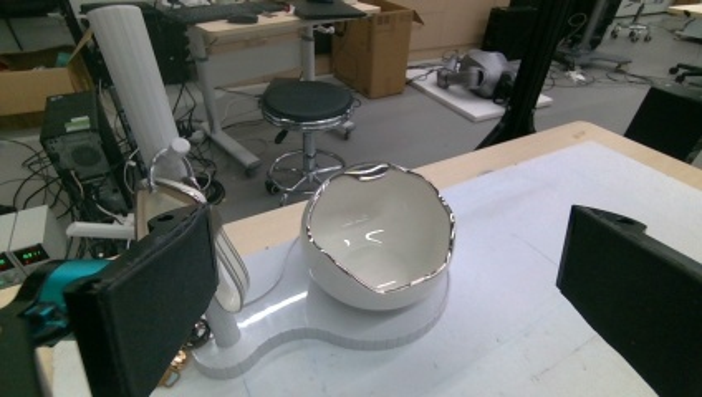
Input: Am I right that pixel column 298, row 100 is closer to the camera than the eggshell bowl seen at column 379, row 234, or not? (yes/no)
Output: No.
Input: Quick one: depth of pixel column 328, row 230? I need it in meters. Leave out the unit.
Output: 0.344
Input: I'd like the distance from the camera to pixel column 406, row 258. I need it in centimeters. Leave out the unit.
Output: 36.2
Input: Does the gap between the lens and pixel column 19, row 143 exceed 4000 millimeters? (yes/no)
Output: No.
